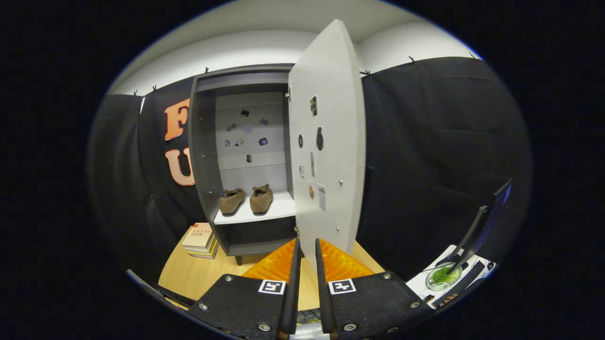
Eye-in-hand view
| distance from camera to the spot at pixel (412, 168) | 0.807m |
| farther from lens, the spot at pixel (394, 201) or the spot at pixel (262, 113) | The spot at pixel (394, 201) |
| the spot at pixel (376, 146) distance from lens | 1.000m |
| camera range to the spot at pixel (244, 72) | 0.385m |
